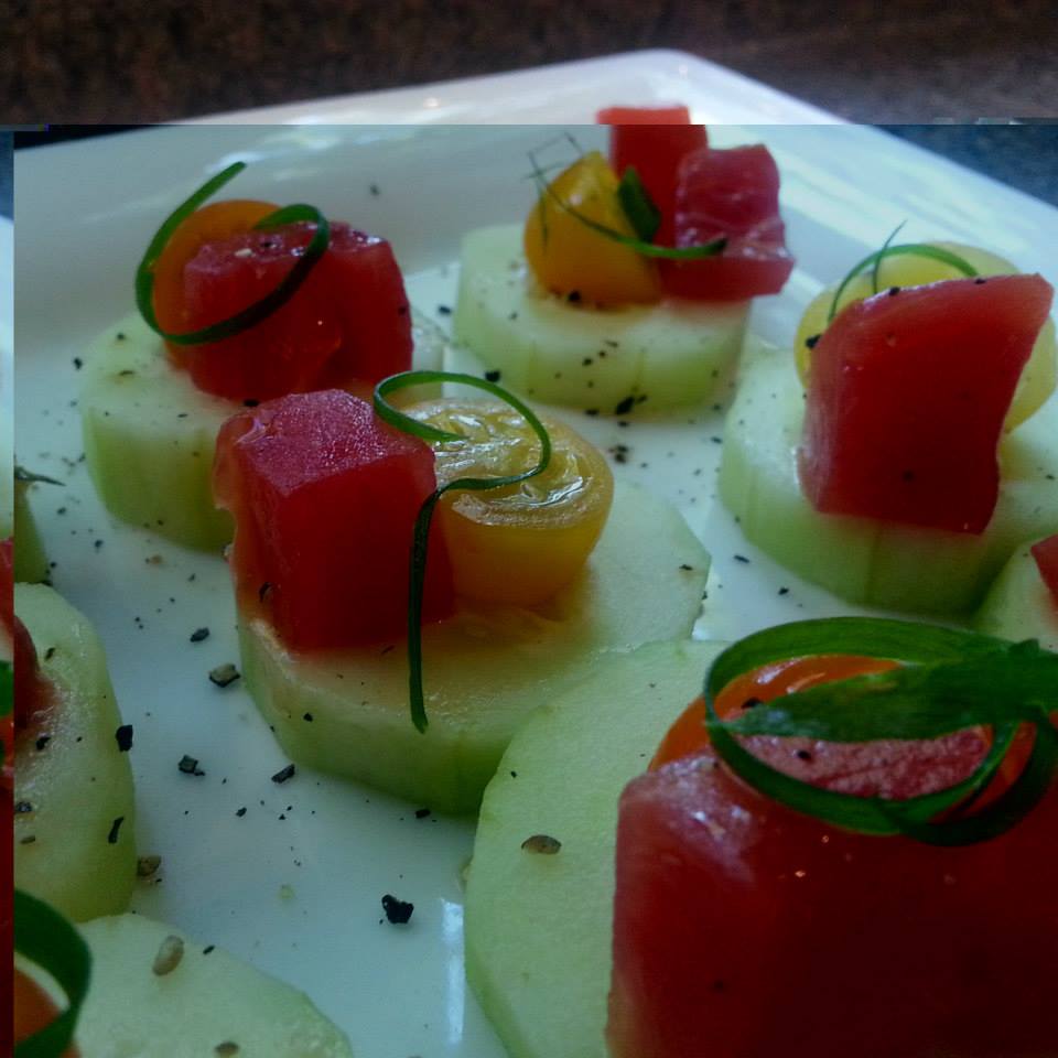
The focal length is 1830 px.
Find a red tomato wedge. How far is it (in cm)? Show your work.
Pixel: (326, 518)
Endpoints: (280, 399), (375, 641)
Size in pixels = √((375 - 280)² + (641 - 399)²) = 260 px
Actual size ≈ 2.5 cm
Distance = focal length × actual size / size in pixels = 1830 × 2.5 / 260 = 17.6 cm
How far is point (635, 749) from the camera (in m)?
0.166
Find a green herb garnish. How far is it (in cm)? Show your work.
Pixel: (438, 494)
Endpoints: (418, 729), (461, 375)
Size in pixels = √((461 - 418)² + (729 - 375)²) = 357 px
Actual size ≈ 3.3 cm
Distance = focal length × actual size / size in pixels = 1830 × 3.3 / 357 = 16.9 cm
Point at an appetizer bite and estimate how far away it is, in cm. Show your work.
Pixel: (450, 604)
Endpoints: (235, 578), (704, 578)
Size in pixels = 704 - 235 = 469 px
Actual size ≈ 4.6 cm
Distance = focal length × actual size / size in pixels = 1830 × 4.6 / 469 = 17.9 cm
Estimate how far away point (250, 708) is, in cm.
19.0
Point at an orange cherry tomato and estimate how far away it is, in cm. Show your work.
Pixel: (190, 246)
Endpoints: (154, 313), (240, 198)
Size in pixels = √((240 - 154)² + (313 - 198)²) = 144 px
Actual size ≈ 1.7 cm
Distance = focal length × actual size / size in pixels = 1830 × 1.7 / 144 = 21.6 cm
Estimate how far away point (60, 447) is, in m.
0.230
